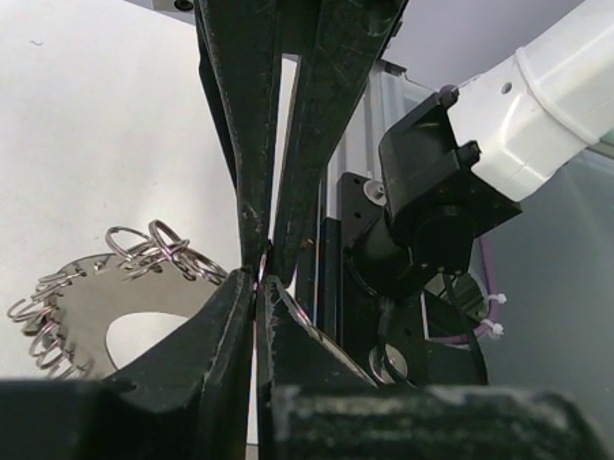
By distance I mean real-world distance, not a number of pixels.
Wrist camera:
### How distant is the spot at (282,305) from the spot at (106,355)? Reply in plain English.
Approximately 23.6 centimetres.

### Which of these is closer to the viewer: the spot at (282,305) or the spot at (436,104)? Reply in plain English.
The closer one is the spot at (282,305).

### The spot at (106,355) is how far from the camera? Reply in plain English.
Approximately 31.3 centimetres.

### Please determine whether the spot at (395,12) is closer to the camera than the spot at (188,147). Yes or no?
Yes.

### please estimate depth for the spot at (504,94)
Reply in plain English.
It's 29.4 centimetres away.

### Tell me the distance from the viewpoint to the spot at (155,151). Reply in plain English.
The depth is 41.9 centimetres.

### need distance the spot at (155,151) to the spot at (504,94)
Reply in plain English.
approx 25.9 centimetres

